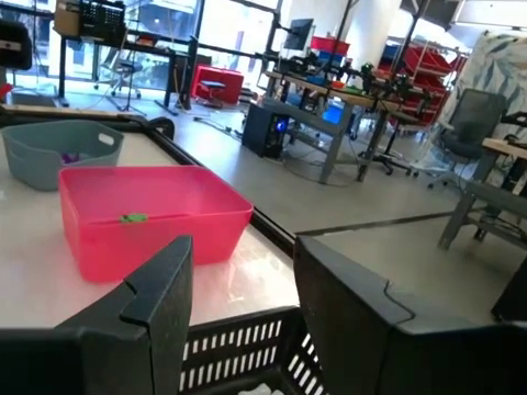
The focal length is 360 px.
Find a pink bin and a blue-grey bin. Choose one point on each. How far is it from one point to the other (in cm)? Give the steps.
Pink bin: at (188, 201), depth ~ 47.3 cm
Blue-grey bin: at (31, 154), depth ~ 44.4 cm
Difference across the image ~ 20.2 cm
Depth difference = 47.3 - 44.4 = 2.9 cm
Total distance = sqrt(difference across the image**2 + depth difference**2) = sqrt(20.2**2 + 2.9**2) = 20.4 cm
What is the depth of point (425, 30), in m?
4.08
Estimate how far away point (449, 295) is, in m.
2.08
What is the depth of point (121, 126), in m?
0.76
